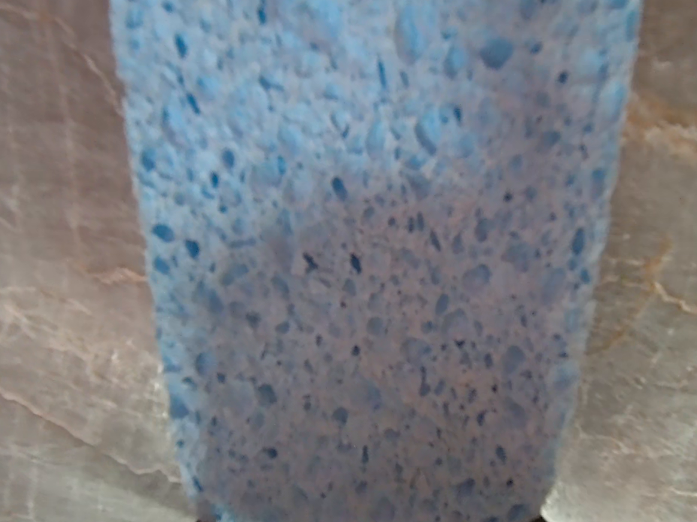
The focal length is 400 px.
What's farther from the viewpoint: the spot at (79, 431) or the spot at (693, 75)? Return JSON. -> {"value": "spot at (79, 431)"}
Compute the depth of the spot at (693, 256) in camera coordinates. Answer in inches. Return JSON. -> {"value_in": 3.1}
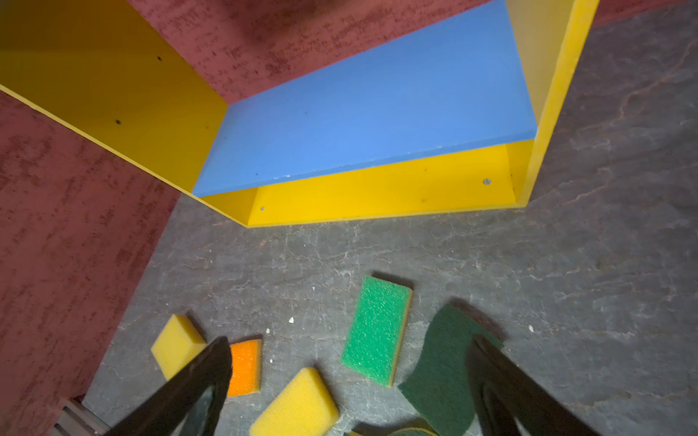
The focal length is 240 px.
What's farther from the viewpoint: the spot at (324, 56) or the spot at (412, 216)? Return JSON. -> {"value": "spot at (324, 56)"}
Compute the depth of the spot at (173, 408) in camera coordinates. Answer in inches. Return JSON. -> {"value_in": 2.6}
